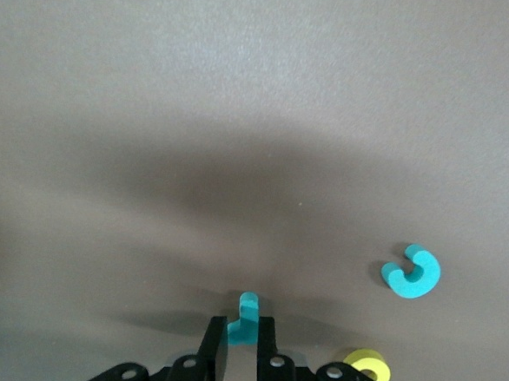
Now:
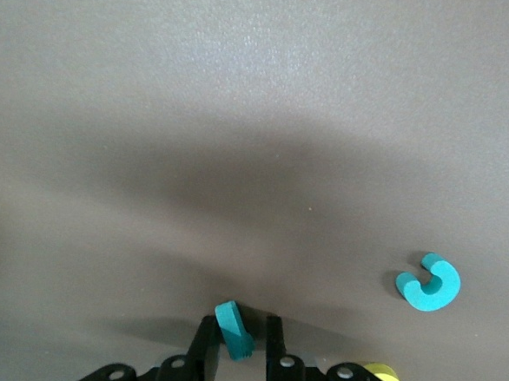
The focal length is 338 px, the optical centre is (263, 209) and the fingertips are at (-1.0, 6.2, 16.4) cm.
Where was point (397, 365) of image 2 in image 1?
[384, 350]
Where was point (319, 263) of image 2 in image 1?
[309, 255]
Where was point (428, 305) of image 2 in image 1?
[411, 293]
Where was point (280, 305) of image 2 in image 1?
[274, 296]
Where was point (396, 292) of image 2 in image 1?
[382, 281]
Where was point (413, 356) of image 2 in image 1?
[398, 341]
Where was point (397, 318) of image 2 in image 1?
[383, 305]
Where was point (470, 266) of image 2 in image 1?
[449, 256]
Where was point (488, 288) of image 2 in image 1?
[466, 276]
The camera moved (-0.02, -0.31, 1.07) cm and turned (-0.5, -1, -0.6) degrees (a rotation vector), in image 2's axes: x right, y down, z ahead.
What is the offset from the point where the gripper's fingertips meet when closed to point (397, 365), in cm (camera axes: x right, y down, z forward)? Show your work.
In image 1: (384, 350)
Lens distortion: small
With the camera's turn undone = (384, 350) rotated by (0.5, 1, 0.6) degrees = (389, 349)
Shift in y = 349 − 365 = -16 px
Pixels from centre = 349 − 209 = 140 px
Depth = (focal length × move down − pixels from centre × move ahead) / shift = (338 × (-0.31) − 140 × 1.07) / (-16) = (-104.78 − 149.8) / (-16) = -254.58 / (-16) = 15.9 cm
Right of the camera = (x − centre x) × depth / focal length = (397 − 263) × 15.9 / 338 = 6.3 cm
Down from the camera = (y − centre y) × depth / focal length = (365 − 209) × 15.9 / 338 = 7.3 cm
Offset = (right, down, depth) − fingertips = (6.3, 7.3, 15.9) − (-1.0, 6.2, 16.4) = (7.3, 1.1, -0.5) cm
Would the fingertips close on that exact spot? no
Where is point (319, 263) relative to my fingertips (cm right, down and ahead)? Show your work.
In image 1: (309, 255)
Lens distortion: small
With the camera's turn undone = (309, 255) rotated by (0.5, 1, 0.6) degrees = (314, 253)
Shift in y = 253 − 263 = -10 px
Pixels from centre = 253 − 209 = 44 px
Depth = (focal length × move down − pixels from centre × move ahead) / shift = (338 × (-0.31) − 44 × 1.07) / (-10) = (-104.78 − 47.08) / (-10) = -151.86 / (-10) = 15.2 cm
Right of the camera = (x − centre x) × depth / focal length = (319 − 263) × 15.2 / 338 = 2.5 cm
Down from the camera = (y − centre y) × depth / focal length = (263 − 209) × 15.2 / 338 = 2.4 cm
Offset = (right, down, depth) − fingertips = (2.5, 2.4, 15.2) − (-1.0, 6.2, 16.4) = (3.5, -3.8, -1.2) cm
Would the fingertips close on that exact spot? no
